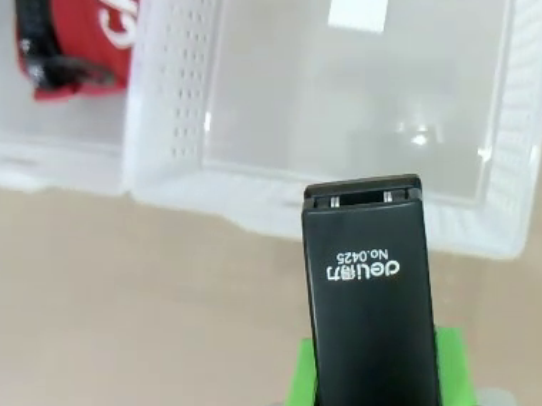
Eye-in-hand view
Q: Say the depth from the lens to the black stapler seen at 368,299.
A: The camera is 11.1 cm from the black stapler seen at 368,299.
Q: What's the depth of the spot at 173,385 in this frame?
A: Roughly 38.9 cm.
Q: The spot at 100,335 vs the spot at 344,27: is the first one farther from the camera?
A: Yes
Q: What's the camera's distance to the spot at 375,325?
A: It's about 11.1 cm away.
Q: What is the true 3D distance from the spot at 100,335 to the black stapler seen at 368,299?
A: Straight line: 34.1 cm.
